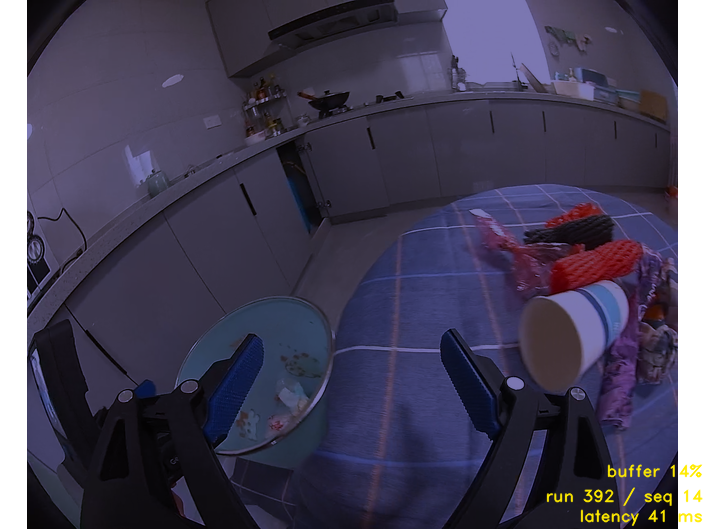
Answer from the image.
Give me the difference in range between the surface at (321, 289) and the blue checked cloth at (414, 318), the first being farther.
1.107 meters
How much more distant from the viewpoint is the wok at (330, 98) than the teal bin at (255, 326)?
1.128 meters
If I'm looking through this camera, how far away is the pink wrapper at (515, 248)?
0.215 meters
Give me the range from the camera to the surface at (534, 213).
0.290 meters
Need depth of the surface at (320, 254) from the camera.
1.628 meters
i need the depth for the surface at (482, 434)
0.117 meters
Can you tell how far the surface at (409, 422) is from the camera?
0.138 meters
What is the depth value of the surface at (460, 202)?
0.366 meters
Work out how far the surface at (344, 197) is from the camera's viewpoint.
1.760 meters
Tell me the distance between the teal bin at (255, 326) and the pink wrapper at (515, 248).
0.354 meters
